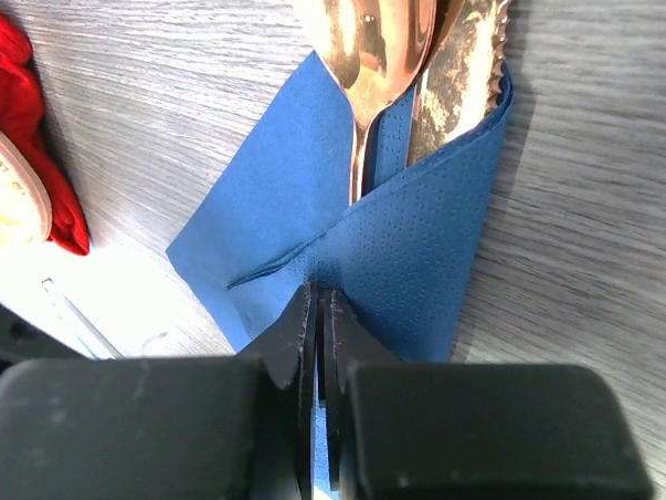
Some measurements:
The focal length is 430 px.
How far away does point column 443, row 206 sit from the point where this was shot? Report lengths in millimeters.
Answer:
99 mm.
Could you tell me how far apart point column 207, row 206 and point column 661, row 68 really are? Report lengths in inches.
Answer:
6.2 in.
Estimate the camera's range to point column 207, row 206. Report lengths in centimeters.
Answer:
18.5 cm.
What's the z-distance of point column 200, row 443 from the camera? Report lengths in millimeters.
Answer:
35 mm.
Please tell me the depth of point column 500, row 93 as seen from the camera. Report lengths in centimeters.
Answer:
8.1 cm.
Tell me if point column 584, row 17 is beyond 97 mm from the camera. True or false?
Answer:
False.
